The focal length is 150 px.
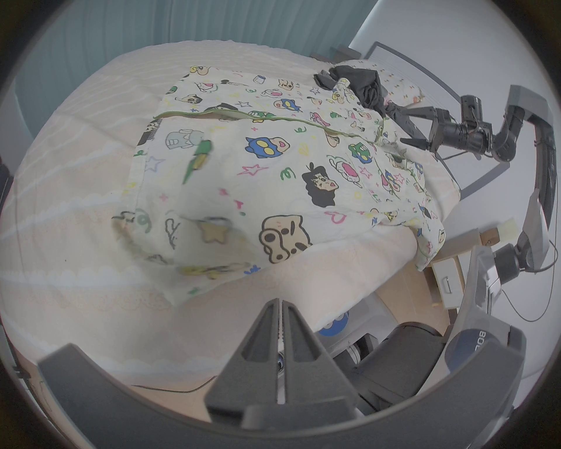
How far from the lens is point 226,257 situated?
0.10m

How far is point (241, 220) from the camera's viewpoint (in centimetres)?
11.7

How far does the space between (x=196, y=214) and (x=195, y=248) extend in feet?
0.09

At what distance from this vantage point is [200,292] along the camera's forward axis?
3.86 inches

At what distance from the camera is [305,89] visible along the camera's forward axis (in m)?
0.30

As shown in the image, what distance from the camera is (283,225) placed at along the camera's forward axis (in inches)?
4.91

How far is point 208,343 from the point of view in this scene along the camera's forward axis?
0.09 metres

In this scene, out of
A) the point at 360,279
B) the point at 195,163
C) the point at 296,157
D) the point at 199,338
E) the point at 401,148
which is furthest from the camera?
the point at 401,148

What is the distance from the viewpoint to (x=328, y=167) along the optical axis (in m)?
0.19

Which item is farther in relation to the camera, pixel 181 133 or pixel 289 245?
pixel 181 133

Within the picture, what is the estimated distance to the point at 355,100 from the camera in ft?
1.21

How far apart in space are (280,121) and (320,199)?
13.0 centimetres

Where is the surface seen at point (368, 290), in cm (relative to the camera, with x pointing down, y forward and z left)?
(8.0, 15.7, -10.8)

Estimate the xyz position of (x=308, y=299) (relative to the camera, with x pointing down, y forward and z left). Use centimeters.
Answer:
(6.6, 12.4, -2.5)

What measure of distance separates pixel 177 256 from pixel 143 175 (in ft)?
0.30

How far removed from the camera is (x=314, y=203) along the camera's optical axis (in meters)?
0.15

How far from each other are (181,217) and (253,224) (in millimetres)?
58

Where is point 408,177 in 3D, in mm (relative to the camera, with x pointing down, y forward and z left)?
(-102, 256, -279)

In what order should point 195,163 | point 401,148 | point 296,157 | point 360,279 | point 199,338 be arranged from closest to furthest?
point 199,338 → point 195,163 → point 360,279 → point 296,157 → point 401,148

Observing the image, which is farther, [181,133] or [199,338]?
[181,133]

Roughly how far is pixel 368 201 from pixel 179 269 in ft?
0.72

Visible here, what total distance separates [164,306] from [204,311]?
0.101 feet
